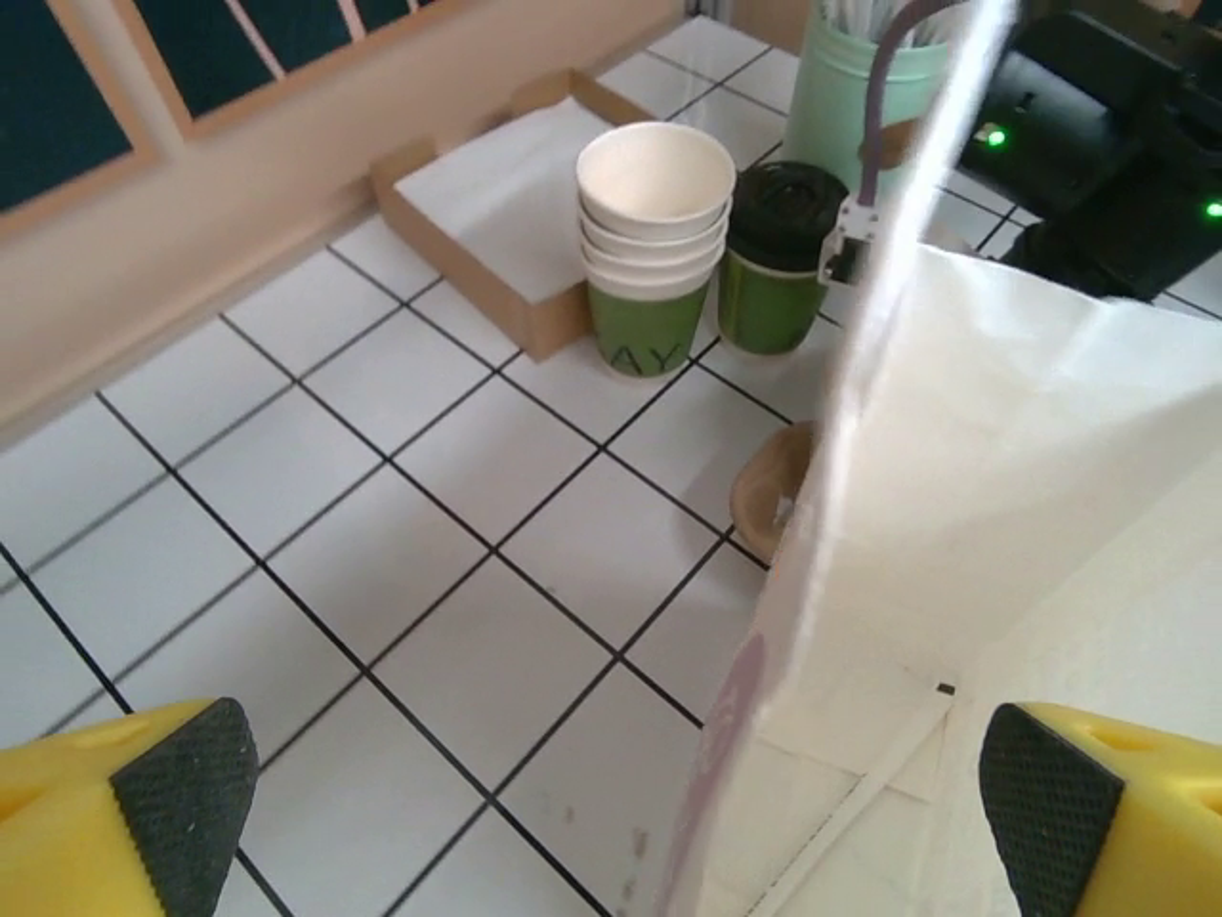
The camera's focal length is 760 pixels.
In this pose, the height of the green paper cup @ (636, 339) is eighty-two millimetres.
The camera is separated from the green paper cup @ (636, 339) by four hundred eighty millimetres.
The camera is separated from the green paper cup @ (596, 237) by four hundred sixteen millimetres.
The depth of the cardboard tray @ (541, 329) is five hundred seventeen millimetres.
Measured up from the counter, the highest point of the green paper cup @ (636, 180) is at one hundred fifty-six millimetres.
